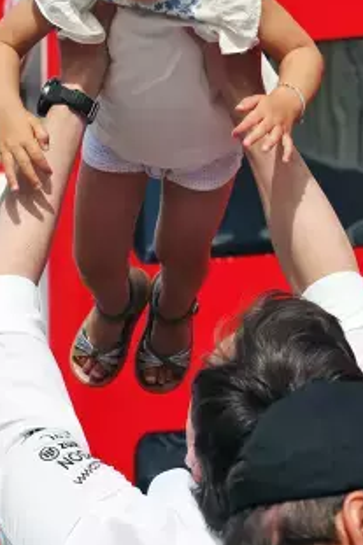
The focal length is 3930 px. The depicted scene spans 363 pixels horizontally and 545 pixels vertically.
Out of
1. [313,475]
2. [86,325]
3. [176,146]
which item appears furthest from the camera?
[86,325]

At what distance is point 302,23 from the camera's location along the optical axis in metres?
20.5

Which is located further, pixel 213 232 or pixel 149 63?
pixel 213 232

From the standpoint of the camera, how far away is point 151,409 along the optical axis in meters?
21.0

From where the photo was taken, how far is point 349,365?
5.64m

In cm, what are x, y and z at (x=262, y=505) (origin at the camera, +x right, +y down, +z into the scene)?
(11, 31, 530)

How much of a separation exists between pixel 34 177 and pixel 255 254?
12.4 m

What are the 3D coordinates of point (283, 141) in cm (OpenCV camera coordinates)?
(22, -28, 839)

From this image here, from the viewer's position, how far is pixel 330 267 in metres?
7.92

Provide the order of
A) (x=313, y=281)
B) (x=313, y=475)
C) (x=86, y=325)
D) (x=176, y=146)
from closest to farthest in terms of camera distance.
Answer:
(x=313, y=475), (x=313, y=281), (x=176, y=146), (x=86, y=325)

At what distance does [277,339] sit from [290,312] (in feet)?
0.37

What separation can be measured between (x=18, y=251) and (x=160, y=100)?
2.15m

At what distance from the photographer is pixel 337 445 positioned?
526cm

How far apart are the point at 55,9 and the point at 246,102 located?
74cm

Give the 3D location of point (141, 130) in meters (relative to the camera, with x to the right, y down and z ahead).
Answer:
(-0.10, -0.35, 9.73)

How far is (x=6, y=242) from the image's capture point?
7390 mm

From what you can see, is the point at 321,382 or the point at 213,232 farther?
the point at 213,232

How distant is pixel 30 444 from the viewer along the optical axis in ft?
20.5

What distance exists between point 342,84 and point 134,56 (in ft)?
36.4

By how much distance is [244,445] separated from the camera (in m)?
5.41

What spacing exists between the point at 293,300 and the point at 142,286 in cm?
635

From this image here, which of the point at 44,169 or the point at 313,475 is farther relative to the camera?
the point at 44,169

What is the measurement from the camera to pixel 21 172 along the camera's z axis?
320 inches
